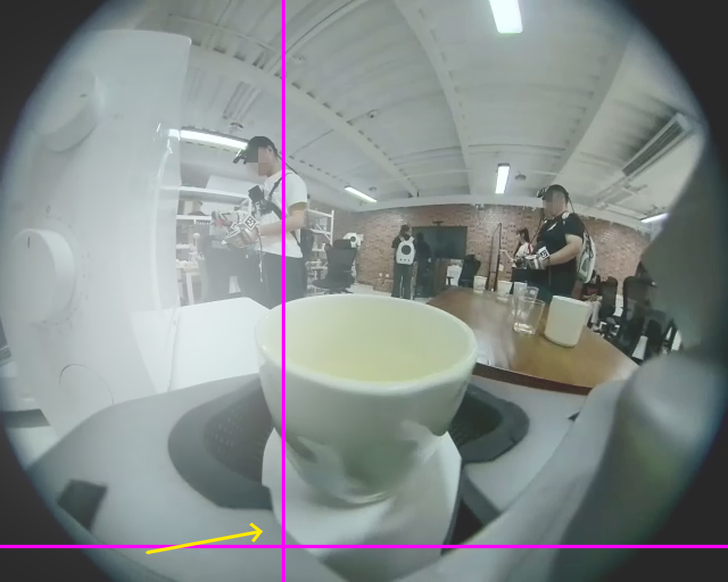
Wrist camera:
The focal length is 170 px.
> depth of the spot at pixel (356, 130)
2.07 m.
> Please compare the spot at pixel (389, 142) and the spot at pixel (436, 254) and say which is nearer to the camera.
The spot at pixel (389, 142).
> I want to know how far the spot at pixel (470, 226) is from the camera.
3.75 m.
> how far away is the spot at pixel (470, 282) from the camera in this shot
3.10 m.
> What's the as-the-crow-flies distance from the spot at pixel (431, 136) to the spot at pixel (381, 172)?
1.57 m.
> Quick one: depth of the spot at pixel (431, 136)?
2.07 m.
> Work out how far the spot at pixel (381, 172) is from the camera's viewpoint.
3.46 m.
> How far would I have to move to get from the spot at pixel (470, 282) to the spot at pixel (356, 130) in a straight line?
3.35 m.
